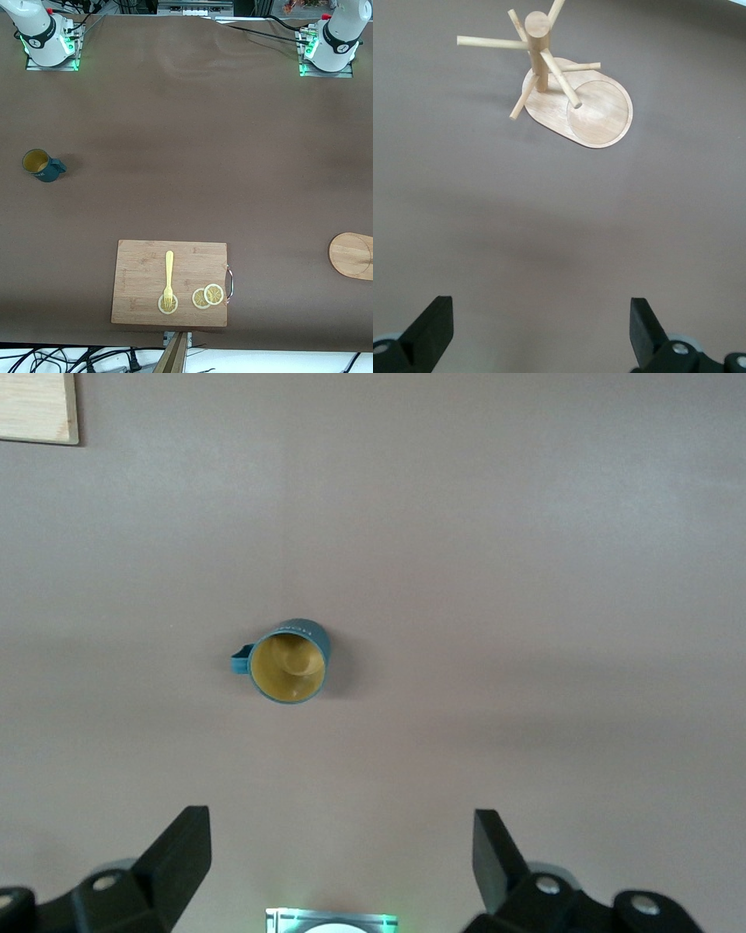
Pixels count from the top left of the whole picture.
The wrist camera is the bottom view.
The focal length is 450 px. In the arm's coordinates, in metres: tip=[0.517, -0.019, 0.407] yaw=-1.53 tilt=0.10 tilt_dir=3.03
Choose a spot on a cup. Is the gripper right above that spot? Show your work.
Cup: pixel (288, 664)
Spot straight below the gripper: (369, 631)
Error right in the image ≈ -0.101 m
Error up in the image ≈ -0.038 m
Image right, in the arm's axes = (cos(yaw), sin(yaw)) = (cos(-1.53), sin(-1.53)) = (0.041, -0.999)
Image up, in the arm's axes = (-sin(yaw), cos(yaw)) = (0.999, 0.041)
Move = error right × image right + error up × image up = -0.101 × (0.041, -0.999) + (-0.038) × (0.999, 0.041) = (-0.042, 0.099) m
Goal = tip + move = (0.517, -0.019) + (-0.042, 0.099) = (0.475, 0.080) m
Distance to move = √((-0.042)² + 0.099²) = 0.108 m
Lined up (within 0.02 m)? 0.108 ≥ 0.02, so no
